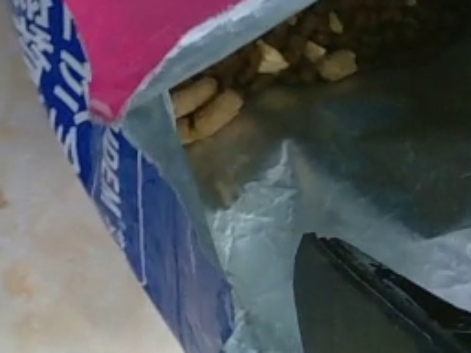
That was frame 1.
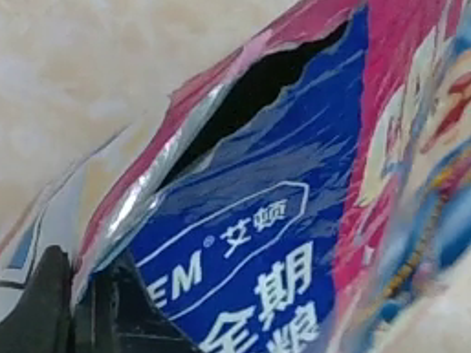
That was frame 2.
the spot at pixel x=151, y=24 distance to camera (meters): 0.543
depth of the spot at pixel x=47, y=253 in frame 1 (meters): 0.308
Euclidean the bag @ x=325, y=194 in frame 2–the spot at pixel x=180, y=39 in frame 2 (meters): 0.377
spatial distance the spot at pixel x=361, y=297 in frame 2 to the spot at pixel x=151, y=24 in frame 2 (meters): 0.340
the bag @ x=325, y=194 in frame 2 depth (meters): 0.185
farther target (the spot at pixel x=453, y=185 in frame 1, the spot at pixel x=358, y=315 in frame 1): spot at pixel x=453, y=185 in frame 1
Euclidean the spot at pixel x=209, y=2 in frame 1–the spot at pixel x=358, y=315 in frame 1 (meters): 0.054
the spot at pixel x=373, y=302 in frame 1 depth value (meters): 0.122
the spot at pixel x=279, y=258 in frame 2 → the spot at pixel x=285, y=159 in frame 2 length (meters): 0.032
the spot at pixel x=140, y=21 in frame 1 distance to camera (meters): 0.136
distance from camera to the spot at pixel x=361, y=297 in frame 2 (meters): 0.249
